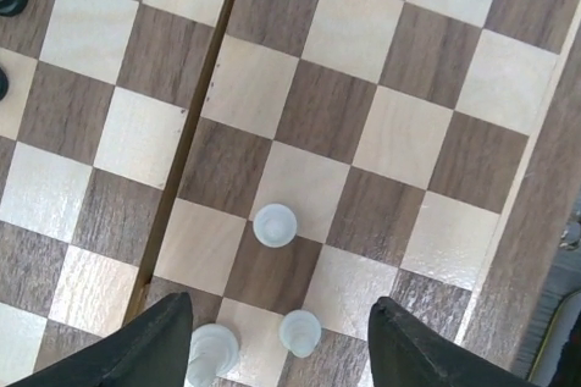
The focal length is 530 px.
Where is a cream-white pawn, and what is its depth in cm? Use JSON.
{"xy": [215, 346], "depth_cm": 19.4}
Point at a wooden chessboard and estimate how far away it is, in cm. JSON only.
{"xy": [394, 108], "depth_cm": 19.2}
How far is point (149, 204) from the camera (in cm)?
19.6
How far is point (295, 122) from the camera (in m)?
0.192
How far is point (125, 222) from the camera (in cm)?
19.7
